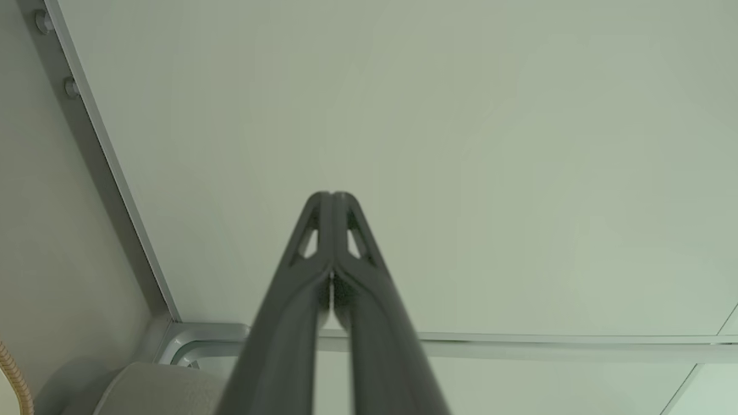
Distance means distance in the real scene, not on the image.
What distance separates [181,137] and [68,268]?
30.8 cm

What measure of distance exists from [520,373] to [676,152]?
534 millimetres

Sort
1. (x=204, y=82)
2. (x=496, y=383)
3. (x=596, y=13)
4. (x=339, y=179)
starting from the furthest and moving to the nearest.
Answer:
1. (x=496, y=383)
2. (x=339, y=179)
3. (x=204, y=82)
4. (x=596, y=13)

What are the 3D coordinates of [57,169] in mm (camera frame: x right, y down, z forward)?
(-517, -62, 623)

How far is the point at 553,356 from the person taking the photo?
85.2 centimetres

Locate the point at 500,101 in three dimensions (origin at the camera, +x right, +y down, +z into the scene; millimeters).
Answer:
(185, -150, 585)

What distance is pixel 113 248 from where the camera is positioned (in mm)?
787

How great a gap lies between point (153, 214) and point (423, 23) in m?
0.58

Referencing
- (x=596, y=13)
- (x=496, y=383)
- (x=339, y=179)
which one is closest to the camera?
(x=596, y=13)

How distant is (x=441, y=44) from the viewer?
21.37 inches

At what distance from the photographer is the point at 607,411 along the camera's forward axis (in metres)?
0.98

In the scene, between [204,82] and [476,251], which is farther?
[476,251]

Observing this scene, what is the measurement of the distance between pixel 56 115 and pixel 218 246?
14.39 inches

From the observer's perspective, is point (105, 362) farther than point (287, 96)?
Yes

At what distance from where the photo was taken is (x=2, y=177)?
1.697ft

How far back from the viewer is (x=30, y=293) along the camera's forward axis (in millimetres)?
572

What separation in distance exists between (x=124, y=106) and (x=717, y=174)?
35.50 inches

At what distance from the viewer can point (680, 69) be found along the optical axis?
0.54m

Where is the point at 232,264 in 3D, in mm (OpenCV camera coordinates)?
(-272, 114, 815)

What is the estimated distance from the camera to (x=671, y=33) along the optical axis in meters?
0.52

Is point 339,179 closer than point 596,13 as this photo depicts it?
No

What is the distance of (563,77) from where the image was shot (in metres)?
0.56

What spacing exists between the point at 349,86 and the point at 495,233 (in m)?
0.35
